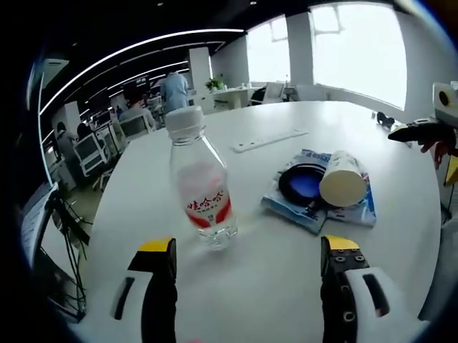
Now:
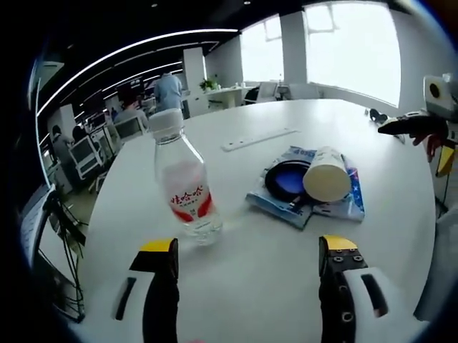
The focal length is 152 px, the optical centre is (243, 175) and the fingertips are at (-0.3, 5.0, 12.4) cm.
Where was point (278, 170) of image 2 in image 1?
[292, 173]
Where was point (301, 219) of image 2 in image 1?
[317, 224]
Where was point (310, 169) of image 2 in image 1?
[327, 175]
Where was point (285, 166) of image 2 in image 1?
[298, 170]
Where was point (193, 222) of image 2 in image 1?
[210, 228]
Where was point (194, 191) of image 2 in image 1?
[214, 197]
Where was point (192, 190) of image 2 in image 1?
[212, 195]
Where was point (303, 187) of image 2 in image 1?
[318, 192]
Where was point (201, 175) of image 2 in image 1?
[222, 179]
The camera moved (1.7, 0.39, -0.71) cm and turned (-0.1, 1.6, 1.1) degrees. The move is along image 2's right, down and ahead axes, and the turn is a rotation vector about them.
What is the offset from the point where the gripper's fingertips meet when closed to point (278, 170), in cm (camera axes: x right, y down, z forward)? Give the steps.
Same point in image 1: (292, 173)
Lens distortion: small
Without the rotation = (292, 173) rotated by (0.1, -1.6, -1.1) degrees = (287, 172)
Disparity in x = 287 - 278 = 9 px, too small to triangulate
Depth by eye: about 30.3 cm
Right of the camera = (x - centre x) * depth / focal length = (278 - 243) * 30.3 / 152 = 7.0 cm
Down from the camera = (y - centre y) * depth / focal length = (170 - 175) * 30.3 / 152 = -1.0 cm
Offset = (right, down, depth) - fingertips = (7.0, -1.0, 30.3) - (-0.3, 5.0, 12.4) = (7.3, -6.0, 17.9) cm
Between the fingers? no
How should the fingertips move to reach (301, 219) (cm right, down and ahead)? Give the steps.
Same point in image 1: (317, 224)
Lens distortion: too large to triangulate
Depth by eye: about 20.4 cm
Right of the camera: about 8.4 cm
Down from the camera: about 6.4 cm
Offset = (right, down, depth) - fingertips = (8.4, 6.4, 20.4) - (-0.3, 5.0, 12.4) = (8.7, 1.4, 8.0) cm
Between the fingers? no
